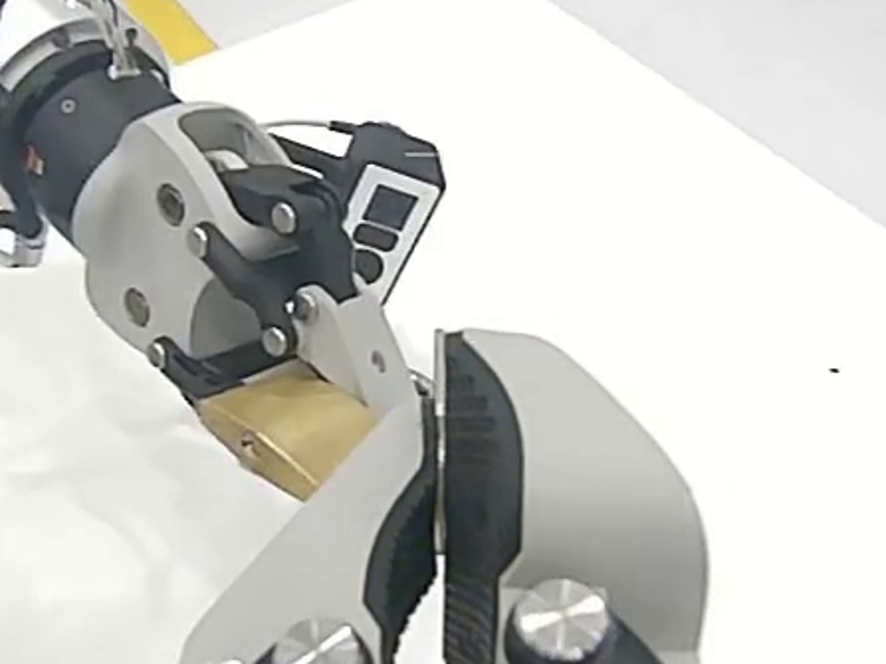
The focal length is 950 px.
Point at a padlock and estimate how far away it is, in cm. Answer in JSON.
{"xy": [274, 435], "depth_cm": 25.1}
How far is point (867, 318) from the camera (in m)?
0.450
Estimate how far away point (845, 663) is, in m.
0.346
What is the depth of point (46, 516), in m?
0.406
